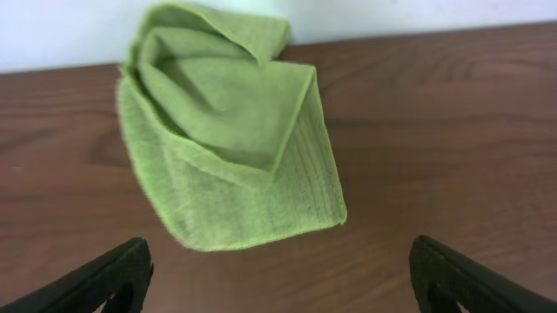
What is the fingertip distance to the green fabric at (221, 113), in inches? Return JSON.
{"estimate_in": 6.5}
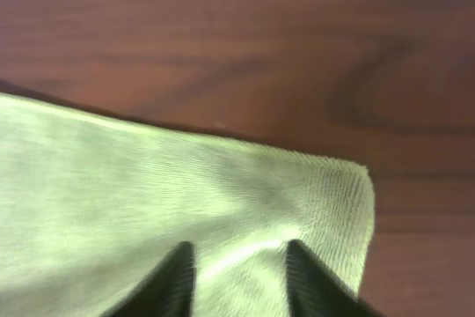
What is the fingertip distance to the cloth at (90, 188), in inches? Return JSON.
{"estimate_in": 4.3}
